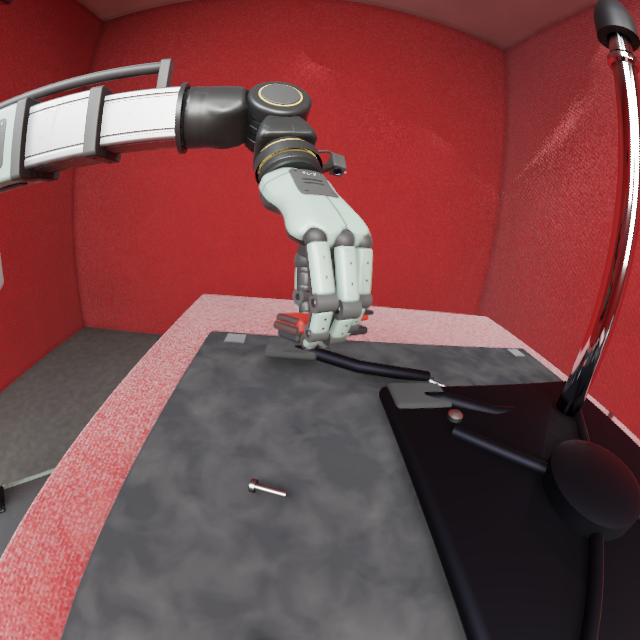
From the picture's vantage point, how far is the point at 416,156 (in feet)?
5.61

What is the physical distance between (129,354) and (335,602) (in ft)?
6.66

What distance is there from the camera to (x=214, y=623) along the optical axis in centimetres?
11.6

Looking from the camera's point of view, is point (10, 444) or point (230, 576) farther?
point (10, 444)

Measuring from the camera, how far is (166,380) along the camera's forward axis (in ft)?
1.35

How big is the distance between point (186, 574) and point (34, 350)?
2185mm

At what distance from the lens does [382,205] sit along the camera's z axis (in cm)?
182.6

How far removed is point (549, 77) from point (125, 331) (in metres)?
3.53

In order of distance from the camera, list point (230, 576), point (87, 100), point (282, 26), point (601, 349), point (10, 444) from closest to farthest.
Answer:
point (230, 576), point (87, 100), point (601, 349), point (10, 444), point (282, 26)

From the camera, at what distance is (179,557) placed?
0.16 m

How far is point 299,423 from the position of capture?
33.6cm

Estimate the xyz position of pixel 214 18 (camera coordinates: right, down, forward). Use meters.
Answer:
(-0.727, -2.078, 1.221)

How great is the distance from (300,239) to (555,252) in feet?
5.89

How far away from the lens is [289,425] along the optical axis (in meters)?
0.33

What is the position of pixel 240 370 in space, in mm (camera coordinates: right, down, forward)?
(-118, 75, 429)

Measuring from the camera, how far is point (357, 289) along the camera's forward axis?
210 mm

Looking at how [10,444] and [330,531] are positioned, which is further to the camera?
[10,444]

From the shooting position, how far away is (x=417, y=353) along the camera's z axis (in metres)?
0.54

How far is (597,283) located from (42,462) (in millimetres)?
2672

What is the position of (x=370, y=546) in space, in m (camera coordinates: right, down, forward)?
(0.041, 0.183, 0.192)

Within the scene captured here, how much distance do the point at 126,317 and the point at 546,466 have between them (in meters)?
2.47

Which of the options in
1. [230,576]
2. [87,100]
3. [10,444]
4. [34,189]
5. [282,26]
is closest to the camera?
[230,576]
